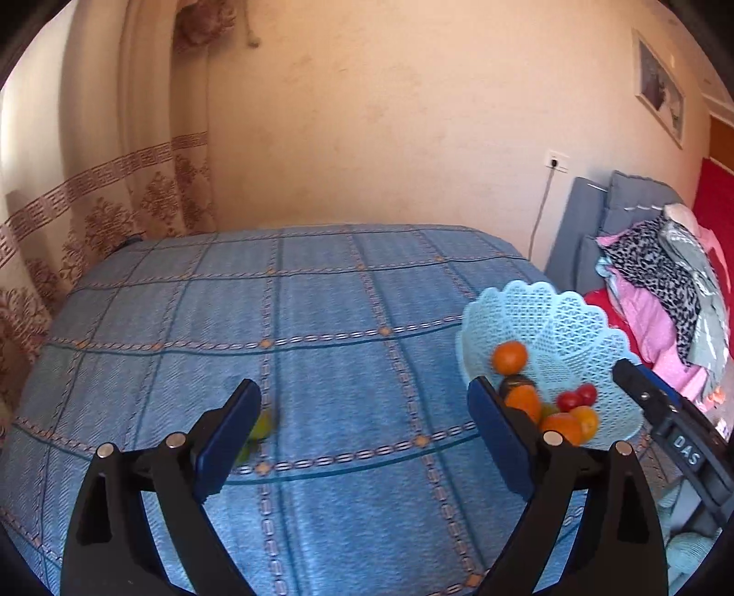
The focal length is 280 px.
Question: How far off is the spot at pixel x=590, y=310 from whoever took this picture?
Answer: About 0.257 m

Question: What distance is the spot at pixel x=147, y=138 from the camera at?
Answer: About 0.440 m

Question: Estimate the camera's range to the spot at pixel x=468, y=509.
Answer: About 0.159 m

Question: Find the distance between the spot at pixel x=590, y=310 and the spot at pixel x=250, y=396.
Answer: About 0.352 m

